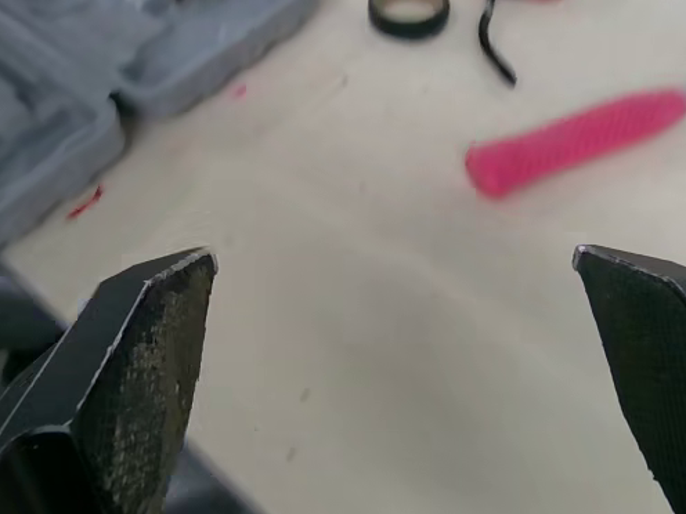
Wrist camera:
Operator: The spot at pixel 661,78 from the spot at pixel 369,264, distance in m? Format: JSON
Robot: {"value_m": 0.162}
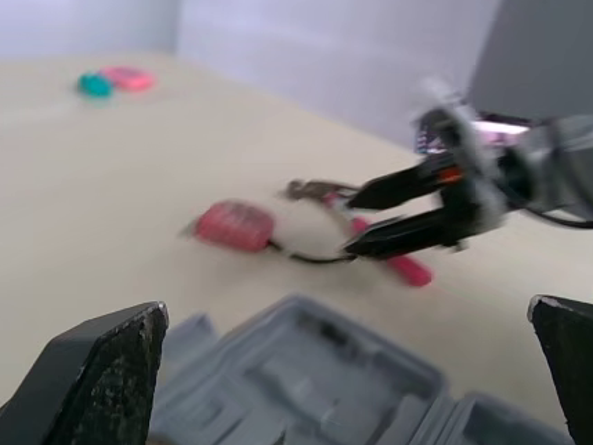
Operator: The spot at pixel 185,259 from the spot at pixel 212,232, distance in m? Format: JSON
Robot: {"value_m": 0.038}
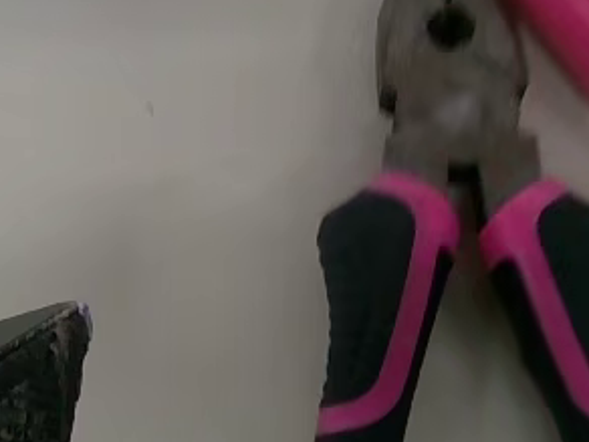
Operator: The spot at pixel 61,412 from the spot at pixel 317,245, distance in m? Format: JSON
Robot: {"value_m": 0.068}
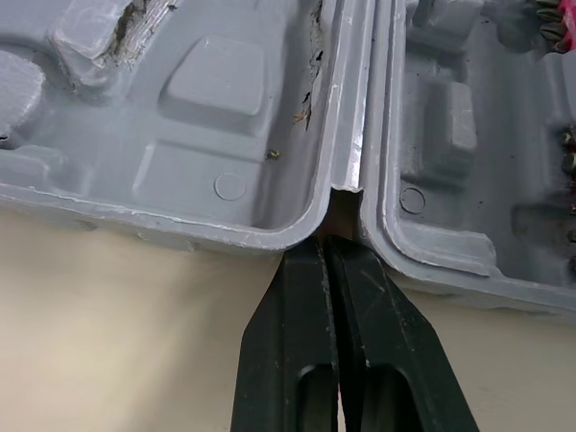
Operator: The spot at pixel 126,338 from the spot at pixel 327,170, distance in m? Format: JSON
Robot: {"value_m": 0.064}
